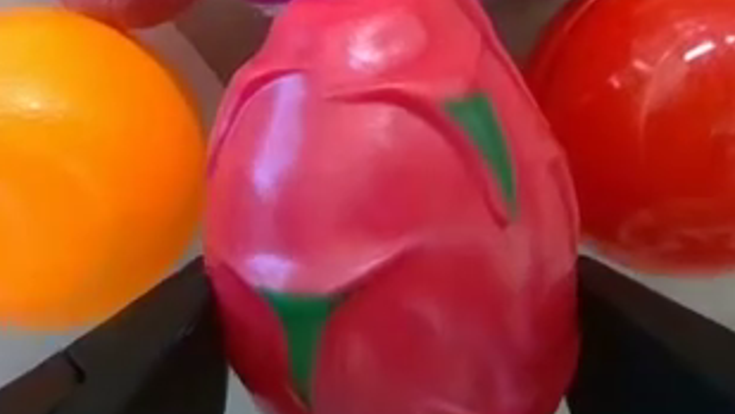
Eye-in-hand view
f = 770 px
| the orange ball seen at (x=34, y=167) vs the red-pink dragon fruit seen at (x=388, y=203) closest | the red-pink dragon fruit |
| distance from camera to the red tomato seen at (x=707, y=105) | 10.9cm |
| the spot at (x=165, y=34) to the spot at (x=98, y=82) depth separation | 3.6cm |
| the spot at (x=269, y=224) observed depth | 8.6cm |
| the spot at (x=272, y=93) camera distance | 8.8cm |
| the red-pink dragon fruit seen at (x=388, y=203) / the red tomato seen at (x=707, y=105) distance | 5.5cm |
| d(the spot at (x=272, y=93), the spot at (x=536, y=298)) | 3.8cm |
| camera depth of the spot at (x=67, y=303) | 11.3cm |
